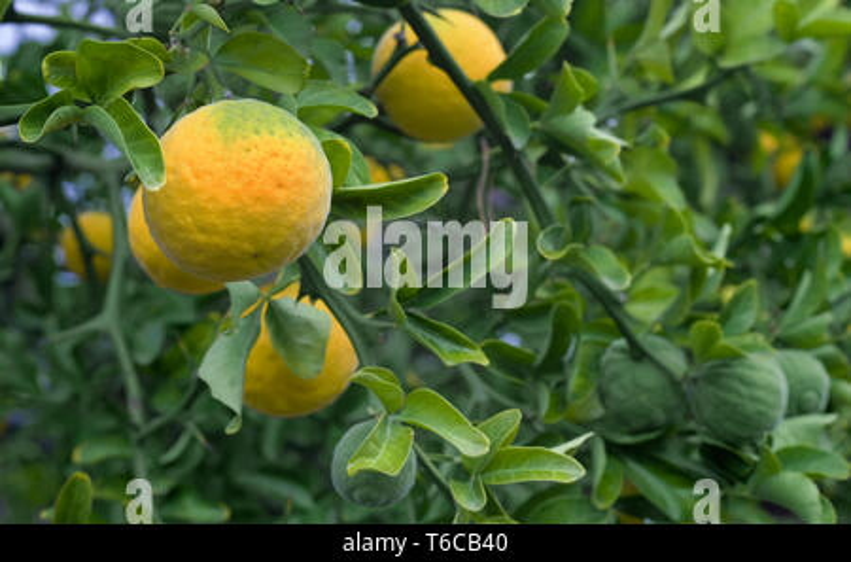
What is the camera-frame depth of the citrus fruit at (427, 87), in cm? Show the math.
Edge pixels: (372, 57), (506, 57)
True size across the view ≈ 4.3 cm
Size in the image = 506 - 372 = 134 px
Focal length ≈ 1770 px
Distance = focal length * true size / size in the image = 1770 * 4.3 / 134 = 56.8 cm
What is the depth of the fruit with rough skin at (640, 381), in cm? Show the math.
Edge pixels: (623, 339), (623, 434)
True size across the view ≈ 3.1 cm
Size in the image = 434 - 339 = 95 px
Distance = focal length * true size / size in the image = 1770 * 3.1 / 95 = 57.8 cm
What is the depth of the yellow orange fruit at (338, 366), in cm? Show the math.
Edge pixels: (301, 298), (300, 416)
True size across the view ≈ 3.6 cm
Size in the image = sqrt((301 - 300)^2 + (416 - 298)^2) = 118 px
Distance = focal length * true size / size in the image = 1770 * 3.6 / 118 = 54.0 cm
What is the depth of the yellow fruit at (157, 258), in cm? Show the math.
Edge pixels: (137, 188), (223, 288)
True size across the view ≈ 4.0 cm
Size in the image = sqrt((223 - 137)^2 + (288 - 188)^2) = 132 px
Distance = focal length * true size / size in the image = 1770 * 4.0 / 132 = 53.6 cm
